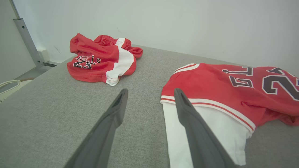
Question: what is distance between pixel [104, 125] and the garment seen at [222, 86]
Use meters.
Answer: About 0.231 meters

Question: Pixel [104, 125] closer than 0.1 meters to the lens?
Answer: Yes

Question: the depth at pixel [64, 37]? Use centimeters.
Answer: About 68.8 centimeters

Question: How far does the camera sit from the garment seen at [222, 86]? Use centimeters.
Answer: About 22.2 centimeters

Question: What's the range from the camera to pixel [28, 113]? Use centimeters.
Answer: About 19.3 centimeters

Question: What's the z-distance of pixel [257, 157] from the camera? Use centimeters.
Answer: About 16.8 centimeters

